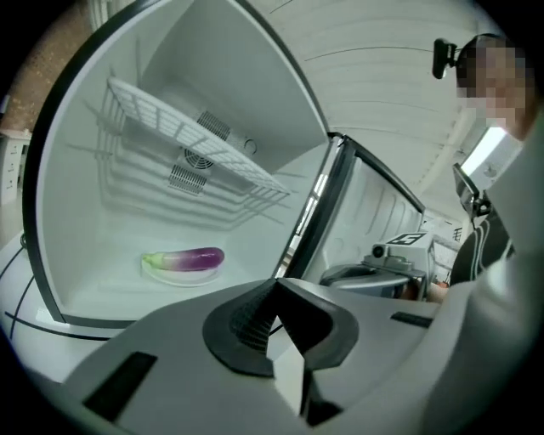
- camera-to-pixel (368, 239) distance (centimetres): 29.1
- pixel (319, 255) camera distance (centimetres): 27.3
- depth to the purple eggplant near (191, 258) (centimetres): 24.3
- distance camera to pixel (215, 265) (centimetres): 28.0
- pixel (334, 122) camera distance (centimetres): 187.6
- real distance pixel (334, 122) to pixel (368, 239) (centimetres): 249.1
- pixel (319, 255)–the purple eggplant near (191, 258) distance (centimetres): 28.1
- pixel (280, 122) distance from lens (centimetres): 27.1
